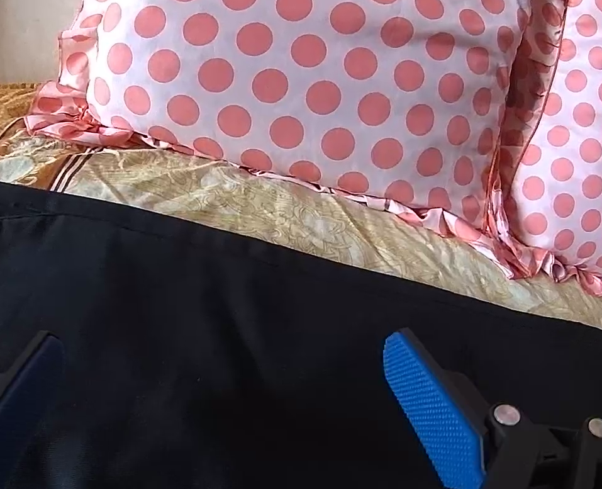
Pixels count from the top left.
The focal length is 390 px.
### For my depth test, please say which of point (105, 474) and point (0, 394) is the farther object.
point (105, 474)

### what is distance of point (463, 432) to the camera
(Unit: centimeters) Leave out the unit.
7.2

### From where this photo was taken, how far away is point (128, 280) in centimeters? Leave out the unit.
20.3

### Compared to point (357, 442), how much farther from the lens is point (260, 241) in centimeters? Leave out the unit.
8.9

### Determine the distance from point (0, 394) to point (260, 241). (Unit: centimeters) Leave out the unit.
20.5

### In this picture, how far from the camera is point (488, 317) in centimeters? Leave out the unit.
28.3

### how far between point (105, 474) and point (463, 432)
(Unit: centimeters) Leave out the unit.
12.0

